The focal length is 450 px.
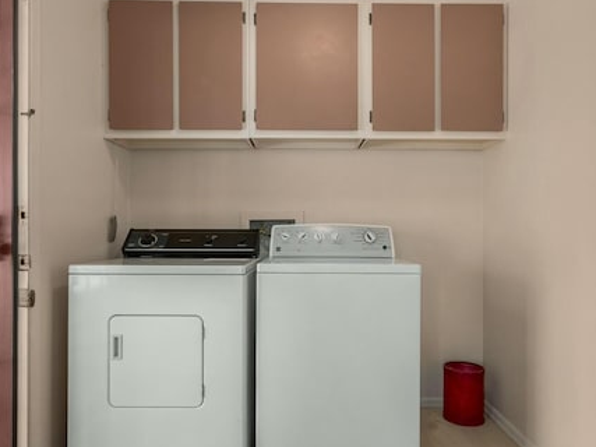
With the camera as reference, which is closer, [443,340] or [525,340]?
[525,340]

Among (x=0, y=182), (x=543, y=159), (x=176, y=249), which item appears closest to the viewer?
(x=0, y=182)

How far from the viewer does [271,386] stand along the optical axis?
1846mm

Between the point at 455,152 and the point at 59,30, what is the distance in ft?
7.07

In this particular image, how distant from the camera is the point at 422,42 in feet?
7.75

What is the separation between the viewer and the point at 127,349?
185cm

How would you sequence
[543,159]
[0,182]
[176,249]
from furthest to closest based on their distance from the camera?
[176,249]
[543,159]
[0,182]

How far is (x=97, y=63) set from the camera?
232 cm

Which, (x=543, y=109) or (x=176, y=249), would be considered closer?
(x=543, y=109)

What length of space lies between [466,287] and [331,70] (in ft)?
4.92

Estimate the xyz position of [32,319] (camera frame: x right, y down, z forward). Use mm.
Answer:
(-1024, 371, 1755)

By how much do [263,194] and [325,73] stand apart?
31.6 inches

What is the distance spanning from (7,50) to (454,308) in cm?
254

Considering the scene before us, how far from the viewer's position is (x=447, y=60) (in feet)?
7.76

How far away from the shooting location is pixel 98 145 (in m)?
2.34

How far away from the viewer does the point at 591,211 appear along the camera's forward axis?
166 cm

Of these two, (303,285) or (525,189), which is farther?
(525,189)

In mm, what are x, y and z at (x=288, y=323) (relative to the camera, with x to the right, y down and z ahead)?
(-39, 410, 1846)

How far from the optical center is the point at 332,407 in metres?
1.82

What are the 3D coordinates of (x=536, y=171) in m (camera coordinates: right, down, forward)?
(1.10, -0.24, 2.07)

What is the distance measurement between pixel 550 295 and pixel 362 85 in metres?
1.34

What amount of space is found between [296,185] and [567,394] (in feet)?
5.67

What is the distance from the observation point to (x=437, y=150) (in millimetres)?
2742
